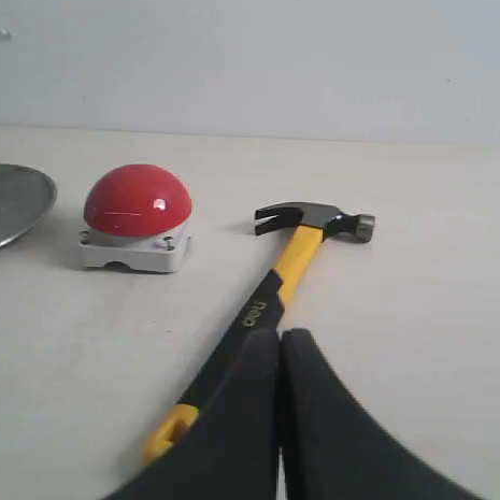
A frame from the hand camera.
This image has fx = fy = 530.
When the wrist drifts left in the image from above the hammer @ <276, 296>, is it going toward or away from the red button @ <137, 201>? toward
If a level laser beam moves downward across the image from its top, which of the red button @ <137, 201> or the hammer @ <276, 296> does it cross first? the red button
Going to the red button @ <137, 201> and then back again, does the gripper move leftward first, in the camera's view? yes
